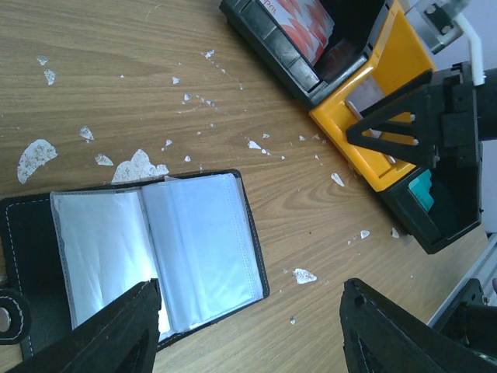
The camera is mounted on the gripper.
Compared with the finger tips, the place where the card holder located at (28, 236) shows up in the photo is higher.
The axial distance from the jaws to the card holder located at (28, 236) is 5.9 cm.
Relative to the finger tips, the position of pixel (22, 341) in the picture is lower.
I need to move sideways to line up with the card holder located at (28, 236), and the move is 11.4 cm left.
